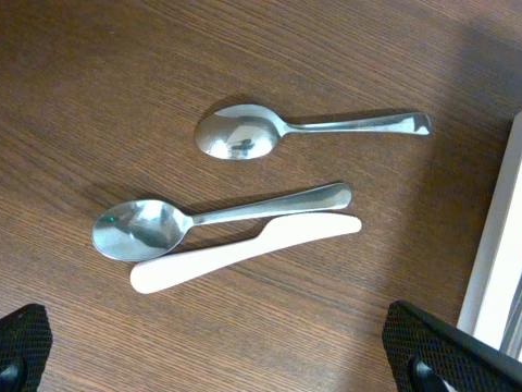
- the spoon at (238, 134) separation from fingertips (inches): 7.4
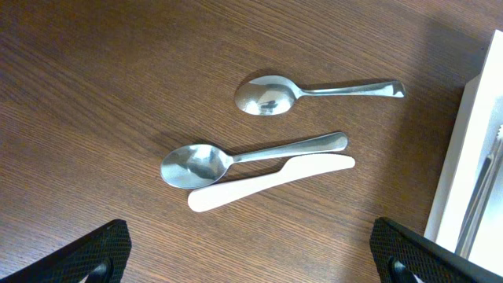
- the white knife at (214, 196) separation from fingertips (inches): 6.4
